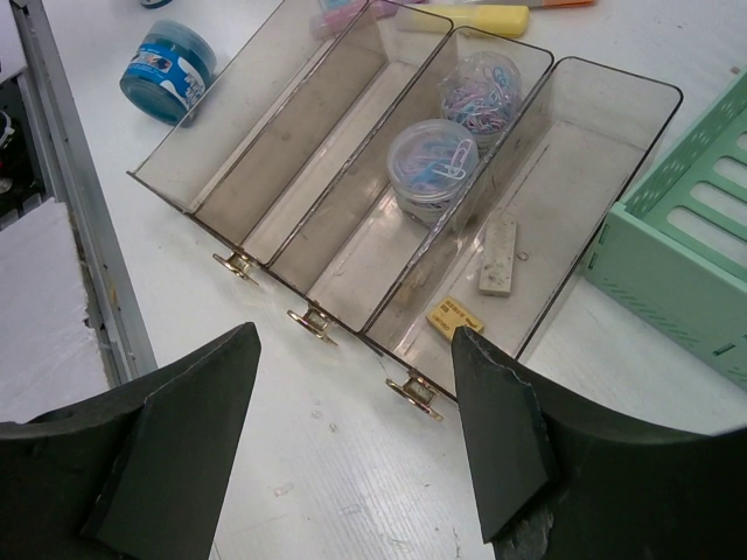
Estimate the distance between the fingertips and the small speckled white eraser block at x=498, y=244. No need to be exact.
approx. 189 millimeters

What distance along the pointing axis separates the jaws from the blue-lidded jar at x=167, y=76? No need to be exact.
approx. 319 millimeters

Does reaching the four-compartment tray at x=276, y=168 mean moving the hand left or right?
left

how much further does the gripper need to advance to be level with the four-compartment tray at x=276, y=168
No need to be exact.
approx. 223 millimeters

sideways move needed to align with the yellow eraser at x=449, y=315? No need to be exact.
55 millimeters right

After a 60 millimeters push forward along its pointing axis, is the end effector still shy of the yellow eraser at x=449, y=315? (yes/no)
yes

